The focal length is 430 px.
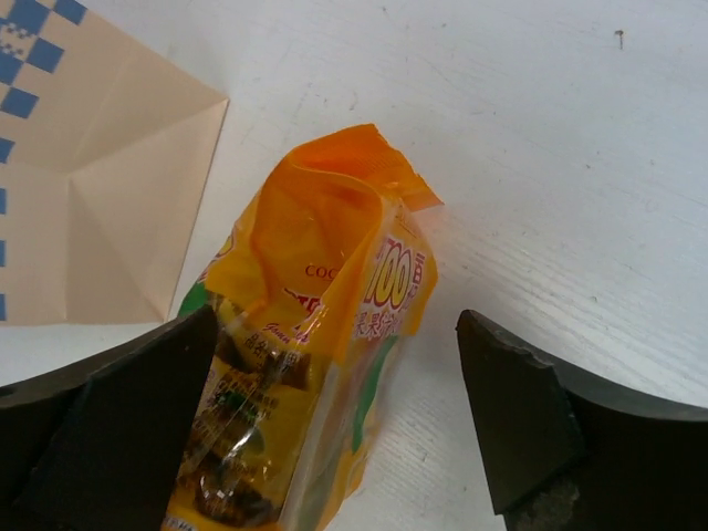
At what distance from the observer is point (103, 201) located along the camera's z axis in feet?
0.724

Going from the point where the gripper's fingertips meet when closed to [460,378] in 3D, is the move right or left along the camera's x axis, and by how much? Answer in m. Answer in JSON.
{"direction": "right", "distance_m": 0.061}

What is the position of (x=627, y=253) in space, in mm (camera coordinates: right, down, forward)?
(130, -9, 204)

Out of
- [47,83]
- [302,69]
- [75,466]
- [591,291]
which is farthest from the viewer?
[302,69]

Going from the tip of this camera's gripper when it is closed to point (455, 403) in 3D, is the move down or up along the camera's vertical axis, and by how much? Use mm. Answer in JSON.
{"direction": "down", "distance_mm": 51}

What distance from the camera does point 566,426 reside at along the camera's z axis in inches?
2.94

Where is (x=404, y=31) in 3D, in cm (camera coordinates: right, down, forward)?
(2.8, -13.6, 24.2)

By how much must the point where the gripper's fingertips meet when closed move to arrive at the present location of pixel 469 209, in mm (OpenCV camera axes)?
(66, -49, 77)

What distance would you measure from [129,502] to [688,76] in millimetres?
272

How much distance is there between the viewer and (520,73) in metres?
0.223

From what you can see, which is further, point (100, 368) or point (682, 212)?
point (682, 212)

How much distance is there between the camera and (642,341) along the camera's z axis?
20.0 cm

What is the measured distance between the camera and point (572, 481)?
73 millimetres

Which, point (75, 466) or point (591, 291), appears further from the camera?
point (591, 291)

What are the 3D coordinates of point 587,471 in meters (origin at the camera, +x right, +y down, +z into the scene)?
(0.037, 0.032, 0.068)

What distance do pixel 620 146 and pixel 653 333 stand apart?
90 millimetres

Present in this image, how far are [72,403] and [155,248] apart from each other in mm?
198

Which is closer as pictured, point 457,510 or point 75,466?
point 75,466

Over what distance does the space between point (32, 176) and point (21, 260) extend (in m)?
0.037

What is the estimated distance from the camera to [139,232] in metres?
0.245

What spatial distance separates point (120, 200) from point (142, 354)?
0.161 meters

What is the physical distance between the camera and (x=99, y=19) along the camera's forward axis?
0.184 meters

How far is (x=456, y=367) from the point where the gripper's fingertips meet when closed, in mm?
100

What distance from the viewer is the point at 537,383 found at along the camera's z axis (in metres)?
0.087

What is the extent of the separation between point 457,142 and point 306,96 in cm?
9.4

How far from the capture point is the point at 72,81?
18.7 centimetres

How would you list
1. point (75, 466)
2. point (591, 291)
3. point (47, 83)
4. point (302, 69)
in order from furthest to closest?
1. point (302, 69)
2. point (591, 291)
3. point (47, 83)
4. point (75, 466)
